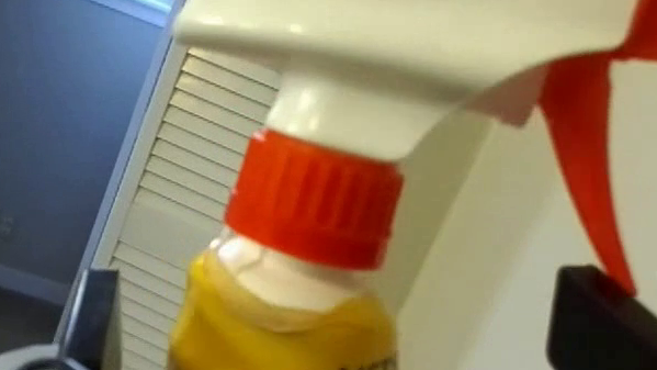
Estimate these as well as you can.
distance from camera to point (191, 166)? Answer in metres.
1.542 metres

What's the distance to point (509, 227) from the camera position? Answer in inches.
41.8 inches

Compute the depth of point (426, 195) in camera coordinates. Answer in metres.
1.202 metres

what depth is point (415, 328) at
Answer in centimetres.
122.9 centimetres

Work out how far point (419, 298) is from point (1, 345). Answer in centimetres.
191.4 centimetres

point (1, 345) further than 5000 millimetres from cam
No

